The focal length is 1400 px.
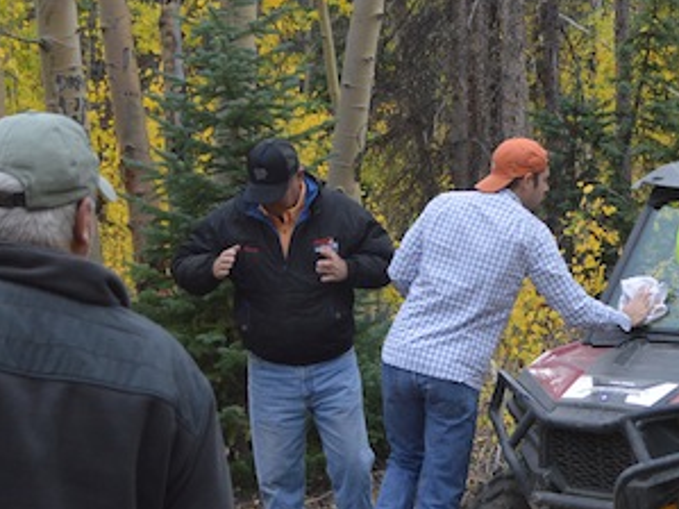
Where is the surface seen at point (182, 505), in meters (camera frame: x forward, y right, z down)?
(2.49, -0.26, 0.43)

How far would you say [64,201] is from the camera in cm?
253

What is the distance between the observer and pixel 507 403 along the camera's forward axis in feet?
19.5

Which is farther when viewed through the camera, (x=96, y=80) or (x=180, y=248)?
(x=96, y=80)

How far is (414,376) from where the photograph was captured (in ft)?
19.3

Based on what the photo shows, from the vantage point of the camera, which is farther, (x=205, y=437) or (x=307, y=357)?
(x=307, y=357)

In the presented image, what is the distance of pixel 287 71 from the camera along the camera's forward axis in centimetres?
893

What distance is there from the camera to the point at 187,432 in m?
2.47

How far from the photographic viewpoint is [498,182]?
19.6 ft

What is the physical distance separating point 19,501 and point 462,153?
16243 mm

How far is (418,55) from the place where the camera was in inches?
776

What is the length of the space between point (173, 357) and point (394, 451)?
3743mm

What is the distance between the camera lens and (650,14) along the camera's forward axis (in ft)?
62.1

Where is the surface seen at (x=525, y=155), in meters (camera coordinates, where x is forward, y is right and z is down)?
(5.98, 0.80, -0.42)

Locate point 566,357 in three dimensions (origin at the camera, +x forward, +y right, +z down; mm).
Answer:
(5833, 950, 433)

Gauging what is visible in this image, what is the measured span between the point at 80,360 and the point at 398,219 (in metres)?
19.3

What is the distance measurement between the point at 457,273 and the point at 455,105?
516 inches

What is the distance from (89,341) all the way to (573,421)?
3.19m

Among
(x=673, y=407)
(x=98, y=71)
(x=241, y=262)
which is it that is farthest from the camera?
(x=98, y=71)

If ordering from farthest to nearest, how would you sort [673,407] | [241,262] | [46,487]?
1. [241,262]
2. [673,407]
3. [46,487]

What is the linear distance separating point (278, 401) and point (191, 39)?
3503 millimetres

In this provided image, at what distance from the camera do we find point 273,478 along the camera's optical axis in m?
6.47

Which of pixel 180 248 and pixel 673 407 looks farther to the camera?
pixel 180 248
